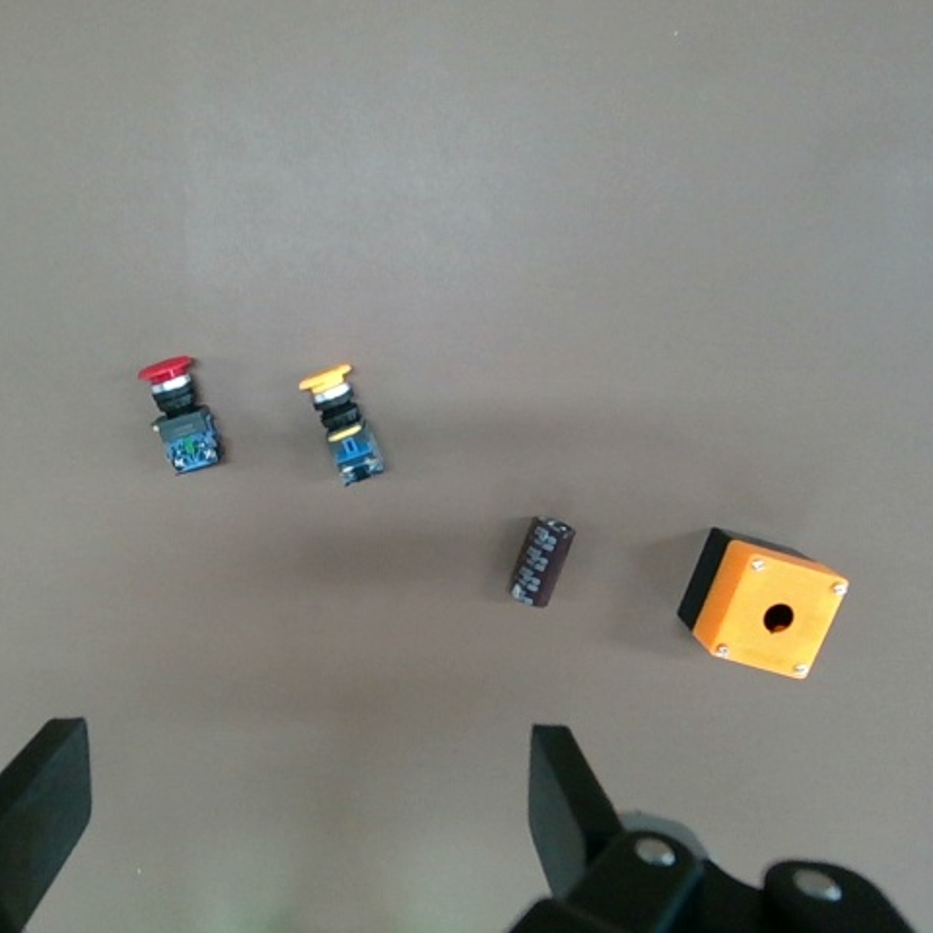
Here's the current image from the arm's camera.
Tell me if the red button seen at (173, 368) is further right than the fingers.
No
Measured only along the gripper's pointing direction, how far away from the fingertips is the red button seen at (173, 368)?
The red button seen at (173, 368): 36.8 cm.
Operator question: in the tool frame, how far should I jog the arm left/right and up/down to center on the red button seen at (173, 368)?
Move 11.8 cm to the left and 8.8 cm up.
